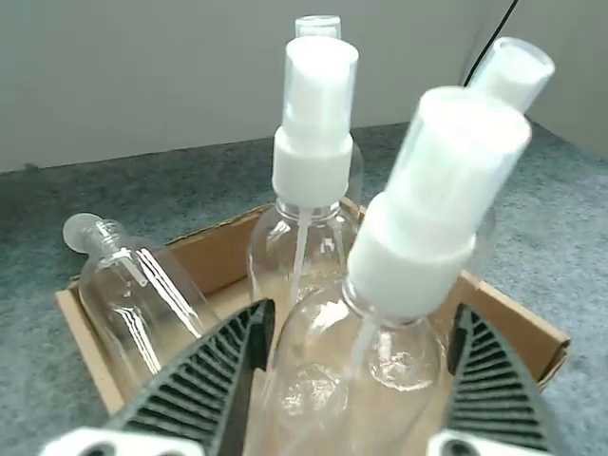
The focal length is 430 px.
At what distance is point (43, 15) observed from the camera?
30.3cm

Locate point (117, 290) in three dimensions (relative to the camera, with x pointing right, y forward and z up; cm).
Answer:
(-8.1, 17.7, -2.5)

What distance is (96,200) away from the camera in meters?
0.317

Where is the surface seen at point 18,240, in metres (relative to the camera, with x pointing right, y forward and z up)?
(-0.192, 0.278, -0.008)

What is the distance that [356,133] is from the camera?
1.445 ft

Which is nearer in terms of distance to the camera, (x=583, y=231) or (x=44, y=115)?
(x=583, y=231)

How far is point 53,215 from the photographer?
0.302 meters

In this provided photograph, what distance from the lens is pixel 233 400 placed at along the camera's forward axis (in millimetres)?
88

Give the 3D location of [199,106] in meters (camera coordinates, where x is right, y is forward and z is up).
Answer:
(-0.102, 0.380, 0.108)

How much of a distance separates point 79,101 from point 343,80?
0.313 metres

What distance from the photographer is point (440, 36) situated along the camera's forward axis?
43.4cm

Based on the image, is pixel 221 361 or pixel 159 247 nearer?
pixel 221 361

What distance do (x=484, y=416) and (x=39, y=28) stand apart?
0.367 meters

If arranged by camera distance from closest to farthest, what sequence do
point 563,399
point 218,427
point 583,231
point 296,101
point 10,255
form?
point 218,427 < point 296,101 < point 563,399 < point 10,255 < point 583,231

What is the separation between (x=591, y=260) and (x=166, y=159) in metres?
0.333

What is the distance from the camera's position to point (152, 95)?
0.360 m

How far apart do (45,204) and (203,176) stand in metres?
0.115

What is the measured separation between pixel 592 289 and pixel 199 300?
23.1 cm

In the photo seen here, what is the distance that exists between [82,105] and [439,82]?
0.346 meters

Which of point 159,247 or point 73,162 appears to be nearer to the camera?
point 159,247

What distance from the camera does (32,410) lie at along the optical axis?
0.183 meters

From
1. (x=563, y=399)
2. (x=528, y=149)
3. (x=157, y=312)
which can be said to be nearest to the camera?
(x=157, y=312)

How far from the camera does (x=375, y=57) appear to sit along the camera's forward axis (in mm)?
418
